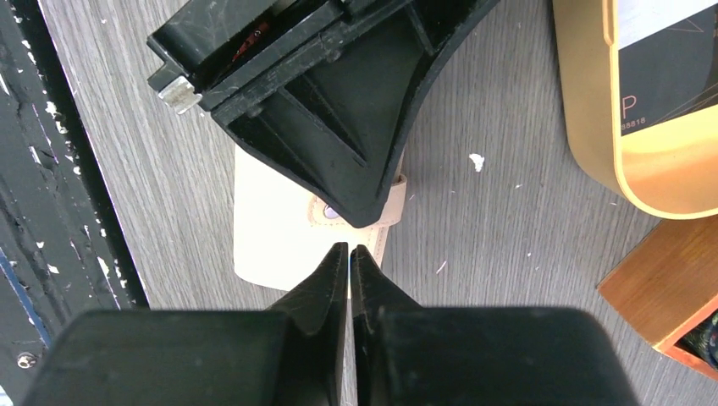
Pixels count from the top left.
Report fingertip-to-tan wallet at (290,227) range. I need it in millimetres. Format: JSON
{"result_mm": 38}
